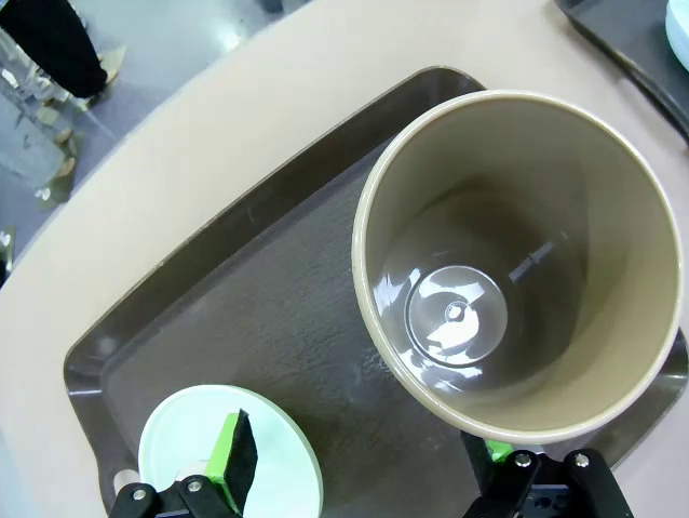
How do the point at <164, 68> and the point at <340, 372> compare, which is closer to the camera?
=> The point at <340, 372>.
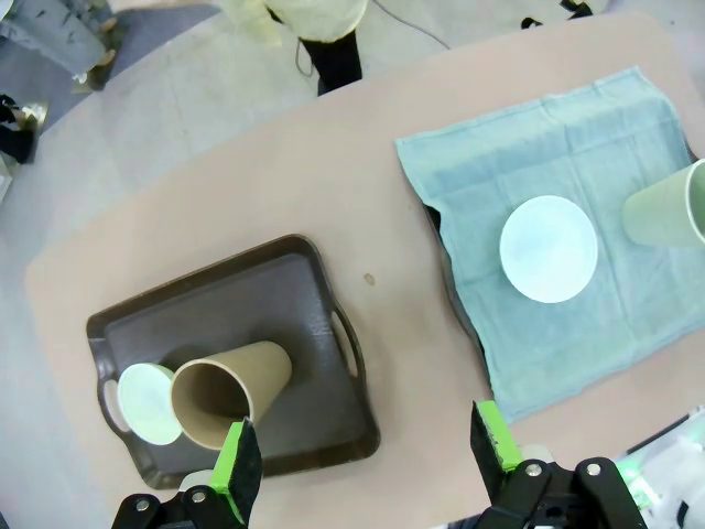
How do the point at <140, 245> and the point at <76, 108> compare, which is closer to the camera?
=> The point at <140, 245>.
